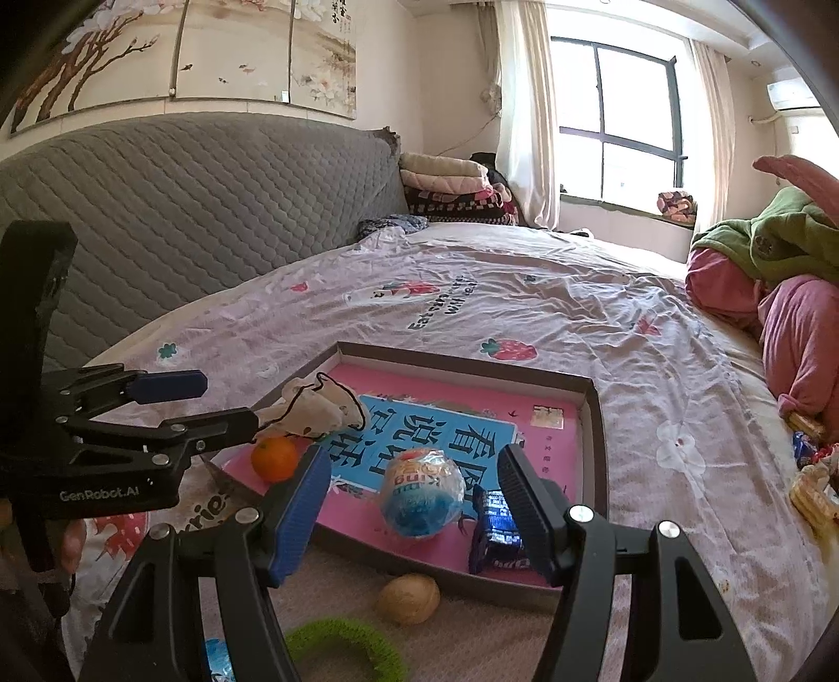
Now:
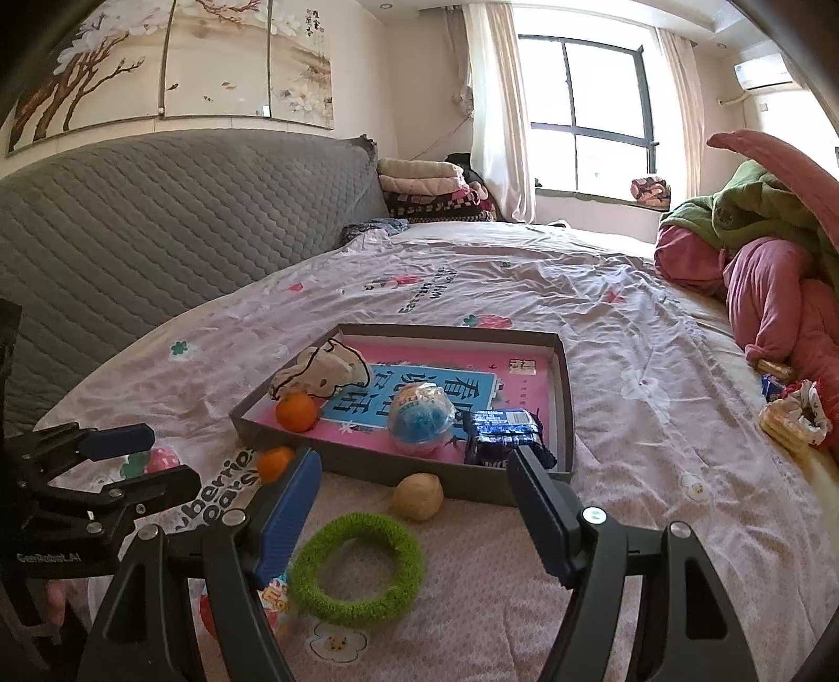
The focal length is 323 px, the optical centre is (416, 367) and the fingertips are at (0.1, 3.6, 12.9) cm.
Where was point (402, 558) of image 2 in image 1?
[383, 679]
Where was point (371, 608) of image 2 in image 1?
out of view
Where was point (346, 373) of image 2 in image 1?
[335, 421]
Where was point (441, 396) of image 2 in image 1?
[448, 474]
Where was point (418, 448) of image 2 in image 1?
[414, 539]
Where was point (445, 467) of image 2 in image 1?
[444, 572]
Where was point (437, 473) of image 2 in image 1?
[434, 575]
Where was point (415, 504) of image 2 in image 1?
[403, 614]
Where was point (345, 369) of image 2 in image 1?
[334, 416]
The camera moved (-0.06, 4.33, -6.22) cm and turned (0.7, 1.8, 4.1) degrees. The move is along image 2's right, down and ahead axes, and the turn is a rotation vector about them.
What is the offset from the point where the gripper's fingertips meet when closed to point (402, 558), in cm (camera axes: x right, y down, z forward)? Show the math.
Match in image 1: (383, 679)
Lens distortion: too large to triangulate
Depth by eye ≈ 15.8 cm
Right of the camera ≈ -0.8 cm
Down from the camera ≈ 10.7 cm
From the fingertips = (right, down, depth) − fingertips = (-0.8, 10.7, 15.8) − (0.1, 3.6, 12.9) = (-0.9, 7.1, 2.9) cm
Would the fingertips close on that exact spot? no
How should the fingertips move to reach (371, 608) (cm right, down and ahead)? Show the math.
Match in image 1: out of view, so can't triangulate
Depth by eye ≈ 12.7 cm
Right of the camera ≈ -2.3 cm
Down from the camera ≈ 12.0 cm
From the fingertips = (right, down, depth) − fingertips = (-2.3, 12.0, 12.7) − (0.1, 3.6, 12.9) = (-2.4, 8.4, -0.2) cm
Would the fingertips close on that exact spot? no
